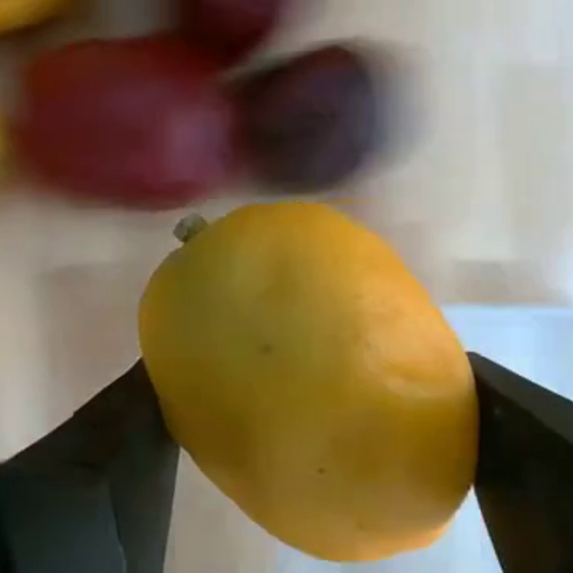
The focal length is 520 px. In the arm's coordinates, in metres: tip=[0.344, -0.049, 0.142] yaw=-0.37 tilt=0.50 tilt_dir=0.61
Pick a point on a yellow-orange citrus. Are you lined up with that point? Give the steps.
Yellow-orange citrus: at (309, 374)
Going straight down, the gripper lands at: (335, 376)
Gap right in the image ≈ -0.016 m
Gap up in the image ≈ 0.003 m
Image right, in the arm's axes = (cos(yaw), sin(yaw)) = (cos(-0.37), sin(-0.37)) = (0.932, -0.362)
Image up, in the arm's axes = (-sin(yaw), cos(yaw)) = (0.362, 0.932)
Move = gap right * image right + gap up * image up = -0.016 * (0.932, -0.362) + 0.003 * (0.362, 0.932) = (-0.014, 0.009) m
Target = tip + move = (0.344, -0.049) + (-0.014, 0.009) = (0.330, -0.040) m
Distance to move = sqrt((-0.014)^2 + 0.009^2) = 0.017 m
Lined up (within 0.02 m)? 0.017 < 0.02, so yes
